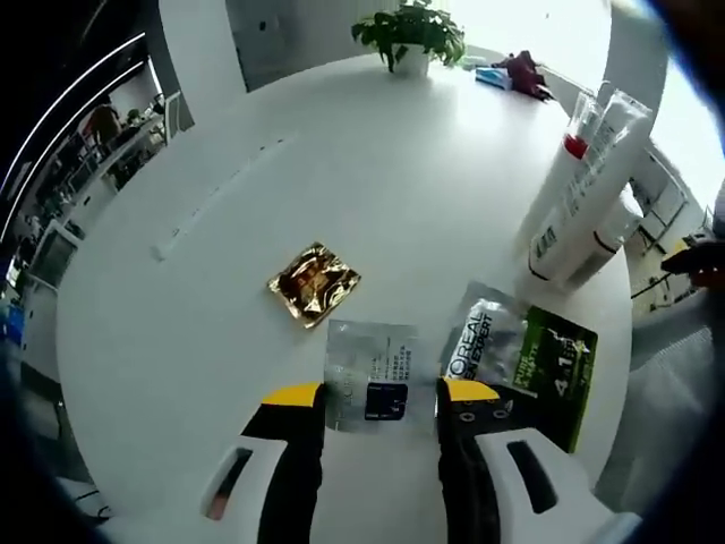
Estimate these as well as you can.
[INFO] the spot at (554, 266) distance from lens: 0.14m.
[INFO] the spot at (517, 124) / the spot at (457, 220) distance: 0.42m.
[INFO] nearer of the spot at (449, 155) and the spot at (457, 220): The spot at (457, 220).
[INFO] more distant: the spot at (276, 406) or the spot at (246, 304): The spot at (246, 304).
